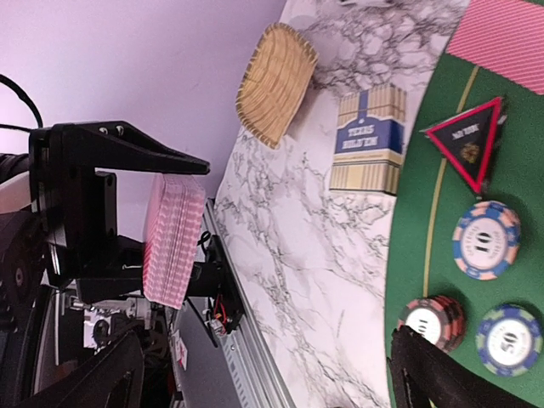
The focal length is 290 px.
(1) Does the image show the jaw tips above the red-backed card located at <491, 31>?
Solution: no
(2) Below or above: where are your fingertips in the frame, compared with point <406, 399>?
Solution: above
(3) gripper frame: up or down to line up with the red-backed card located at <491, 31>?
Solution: up
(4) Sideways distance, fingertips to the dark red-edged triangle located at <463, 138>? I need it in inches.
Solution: 4.9 in to the right
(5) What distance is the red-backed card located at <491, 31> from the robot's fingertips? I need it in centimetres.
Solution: about 23.7 cm
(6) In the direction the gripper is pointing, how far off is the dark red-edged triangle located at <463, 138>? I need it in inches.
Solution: about 3.7 in
